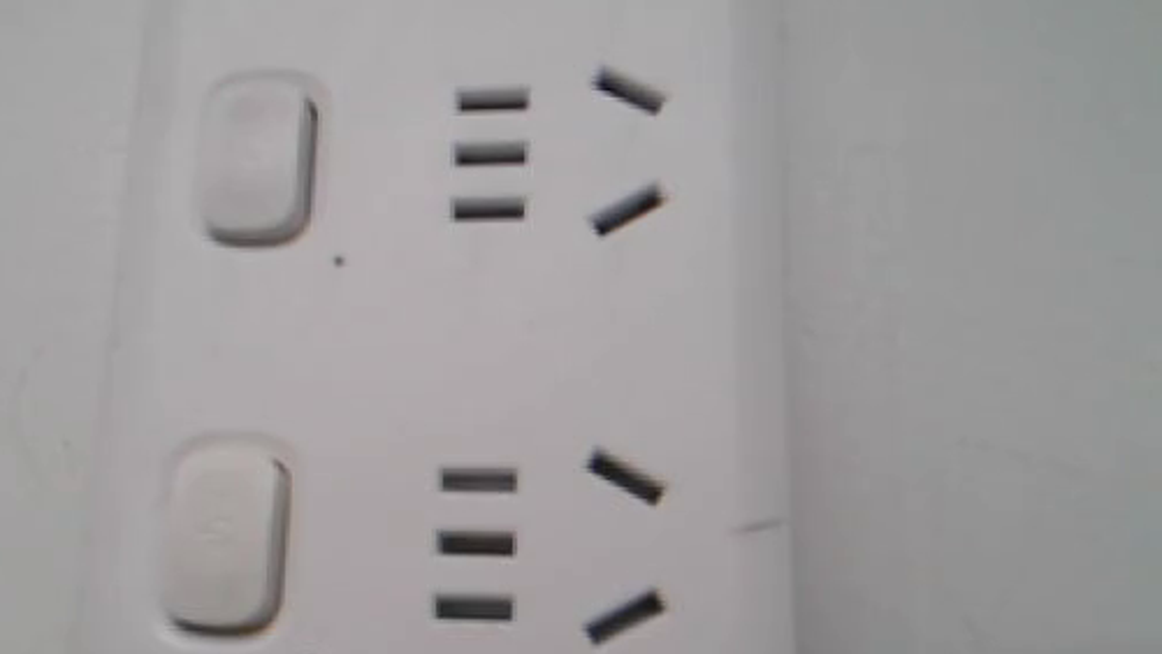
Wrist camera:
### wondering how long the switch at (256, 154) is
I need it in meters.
0.019 m

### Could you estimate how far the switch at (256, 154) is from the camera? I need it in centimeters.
12.2 cm

